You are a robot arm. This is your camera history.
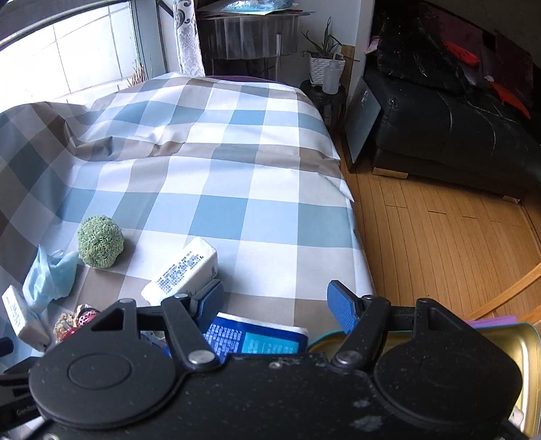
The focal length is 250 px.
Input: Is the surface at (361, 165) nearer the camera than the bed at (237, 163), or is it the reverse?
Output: The bed at (237, 163)
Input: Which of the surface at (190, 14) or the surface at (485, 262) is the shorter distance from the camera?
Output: The surface at (190, 14)
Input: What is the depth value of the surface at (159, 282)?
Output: 18.8 centimeters
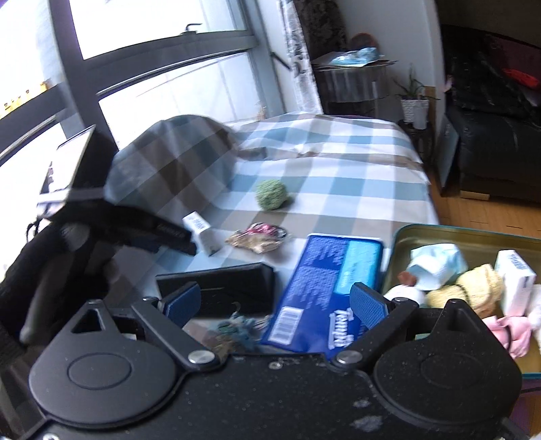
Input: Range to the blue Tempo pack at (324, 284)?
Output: 25.2 centimeters
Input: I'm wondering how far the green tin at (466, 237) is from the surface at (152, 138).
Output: 60.9 centimeters
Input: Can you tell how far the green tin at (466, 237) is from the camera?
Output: 29.3 centimeters
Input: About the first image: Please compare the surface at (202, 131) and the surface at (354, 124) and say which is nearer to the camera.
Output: The surface at (202, 131)
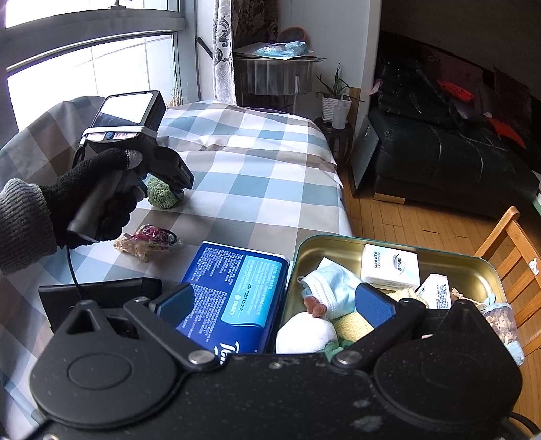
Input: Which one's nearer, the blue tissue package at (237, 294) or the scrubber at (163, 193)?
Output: The blue tissue package
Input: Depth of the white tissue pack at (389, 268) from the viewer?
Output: 28.1 centimeters
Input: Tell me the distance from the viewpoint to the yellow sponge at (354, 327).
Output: 21.3 centimeters
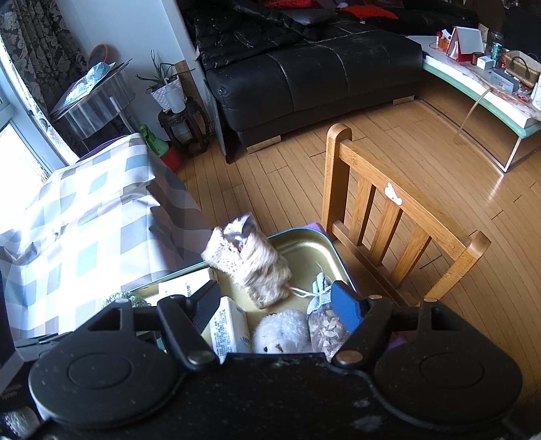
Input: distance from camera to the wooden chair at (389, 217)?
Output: 28.1 centimeters
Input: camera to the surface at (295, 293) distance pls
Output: 26.3 centimeters
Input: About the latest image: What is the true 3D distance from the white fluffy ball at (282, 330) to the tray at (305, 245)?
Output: 11.1 centimeters
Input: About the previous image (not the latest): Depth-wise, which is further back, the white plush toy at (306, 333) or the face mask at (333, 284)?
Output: The face mask
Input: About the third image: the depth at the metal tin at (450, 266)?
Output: 29.9 centimeters
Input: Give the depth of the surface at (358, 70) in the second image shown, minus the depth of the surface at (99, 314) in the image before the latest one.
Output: 72.6 centimeters
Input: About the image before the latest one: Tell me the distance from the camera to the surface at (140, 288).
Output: 24.2 centimeters
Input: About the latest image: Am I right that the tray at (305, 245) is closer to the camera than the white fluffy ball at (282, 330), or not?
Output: No
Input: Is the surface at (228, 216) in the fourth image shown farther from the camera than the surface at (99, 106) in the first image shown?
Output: Yes
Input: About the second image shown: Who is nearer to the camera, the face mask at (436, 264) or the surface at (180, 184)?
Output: The face mask at (436, 264)
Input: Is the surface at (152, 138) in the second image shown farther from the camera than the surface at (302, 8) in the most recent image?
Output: No
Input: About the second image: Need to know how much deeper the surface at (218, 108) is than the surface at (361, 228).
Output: 104.9 centimeters
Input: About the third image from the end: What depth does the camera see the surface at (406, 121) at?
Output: 100.2 centimeters
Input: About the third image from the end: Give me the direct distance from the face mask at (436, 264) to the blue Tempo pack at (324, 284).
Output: 12.7 centimeters
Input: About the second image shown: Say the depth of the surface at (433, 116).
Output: 100.6 centimeters
